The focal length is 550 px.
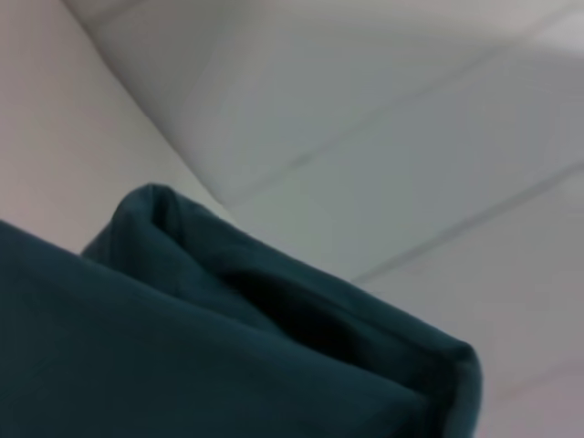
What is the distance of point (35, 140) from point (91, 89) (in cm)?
22.4

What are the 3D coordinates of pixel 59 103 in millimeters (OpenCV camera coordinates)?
(-243, -129, 603)

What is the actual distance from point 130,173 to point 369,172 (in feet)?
1.722

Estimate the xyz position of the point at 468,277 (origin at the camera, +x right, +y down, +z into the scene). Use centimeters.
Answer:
(37.6, 11.3, 115.0)

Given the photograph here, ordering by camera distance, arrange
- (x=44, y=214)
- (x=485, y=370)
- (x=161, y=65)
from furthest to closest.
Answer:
(x=485, y=370)
(x=161, y=65)
(x=44, y=214)

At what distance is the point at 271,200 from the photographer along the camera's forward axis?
3.473 feet

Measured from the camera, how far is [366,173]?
1.075 meters

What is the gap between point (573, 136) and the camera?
3.747 feet

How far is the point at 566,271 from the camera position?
1.067 meters

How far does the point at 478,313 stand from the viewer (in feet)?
3.574

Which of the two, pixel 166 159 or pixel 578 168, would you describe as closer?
pixel 166 159

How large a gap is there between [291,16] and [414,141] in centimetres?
35.0

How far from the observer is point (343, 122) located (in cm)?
98.4

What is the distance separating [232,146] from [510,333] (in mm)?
613

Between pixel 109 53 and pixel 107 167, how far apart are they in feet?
0.903

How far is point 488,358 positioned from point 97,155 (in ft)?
2.536

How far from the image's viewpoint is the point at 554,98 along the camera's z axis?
3.494 feet

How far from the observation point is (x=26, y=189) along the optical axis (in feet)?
1.505

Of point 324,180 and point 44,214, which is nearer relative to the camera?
point 44,214

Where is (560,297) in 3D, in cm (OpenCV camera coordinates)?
(50.7, 13.9, 103.6)

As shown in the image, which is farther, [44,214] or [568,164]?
[568,164]

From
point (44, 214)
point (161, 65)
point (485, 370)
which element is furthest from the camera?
point (485, 370)

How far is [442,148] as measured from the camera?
1079 millimetres
